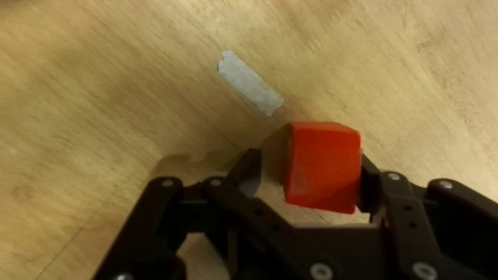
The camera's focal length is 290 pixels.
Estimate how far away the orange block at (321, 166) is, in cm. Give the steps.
Real size ~ 3.5 cm
Edges: (287, 164), (360, 169)
Size in the image = sqrt((360 - 287)**2 + (169 - 164)**2) = 73 px
Distance = focal length * real size / size in the image = 290 * 3.5 / 73 = 13.9 cm
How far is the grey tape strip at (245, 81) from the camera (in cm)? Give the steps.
Real size ~ 4.0 cm
Edges: (221, 59), (277, 109)
Size in the image = sqrt((277 - 221)**2 + (109 - 59)**2) = 75 px
Distance = focal length * real size / size in the image = 290 * 4.0 / 75 = 15.5 cm
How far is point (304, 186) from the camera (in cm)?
14.0
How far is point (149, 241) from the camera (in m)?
0.086
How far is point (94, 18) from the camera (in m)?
0.131
